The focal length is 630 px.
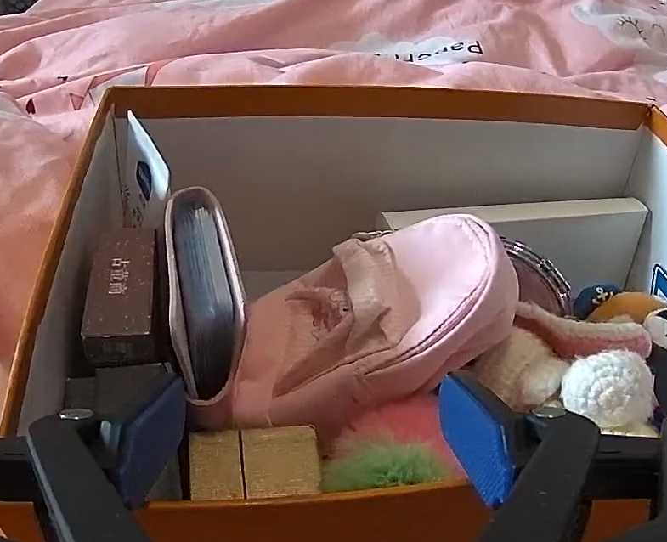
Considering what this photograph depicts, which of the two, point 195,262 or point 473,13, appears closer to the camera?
point 195,262

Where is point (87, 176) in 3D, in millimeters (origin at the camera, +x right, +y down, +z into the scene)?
(-95, -36, 232)

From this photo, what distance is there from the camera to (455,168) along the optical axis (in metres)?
0.329

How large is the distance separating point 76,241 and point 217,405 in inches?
3.04

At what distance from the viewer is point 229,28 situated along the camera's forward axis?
609 millimetres

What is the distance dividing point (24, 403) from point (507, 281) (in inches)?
6.59

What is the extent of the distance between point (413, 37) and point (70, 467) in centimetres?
66.4

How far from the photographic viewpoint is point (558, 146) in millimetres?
328

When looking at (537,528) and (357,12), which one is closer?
(537,528)

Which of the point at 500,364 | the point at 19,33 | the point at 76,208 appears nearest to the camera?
the point at 76,208

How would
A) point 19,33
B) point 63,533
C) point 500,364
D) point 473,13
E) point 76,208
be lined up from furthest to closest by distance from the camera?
1. point 473,13
2. point 19,33
3. point 500,364
4. point 76,208
5. point 63,533

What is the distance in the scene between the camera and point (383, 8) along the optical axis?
2.248 feet

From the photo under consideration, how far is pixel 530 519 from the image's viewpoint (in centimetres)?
7.0

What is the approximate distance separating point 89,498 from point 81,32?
64.4 centimetres

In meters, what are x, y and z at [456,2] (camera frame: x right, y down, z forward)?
(0.148, -0.315, 0.695)

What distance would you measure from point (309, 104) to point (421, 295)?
112mm

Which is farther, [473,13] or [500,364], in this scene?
[473,13]

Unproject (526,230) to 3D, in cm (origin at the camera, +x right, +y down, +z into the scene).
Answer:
(9.9, -2.0, 31.6)

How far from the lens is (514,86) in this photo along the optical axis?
16.92 inches

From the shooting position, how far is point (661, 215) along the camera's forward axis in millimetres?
323

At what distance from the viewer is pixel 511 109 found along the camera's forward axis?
0.309m

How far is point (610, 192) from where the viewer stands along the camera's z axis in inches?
14.01

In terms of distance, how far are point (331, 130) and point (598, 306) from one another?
156 millimetres
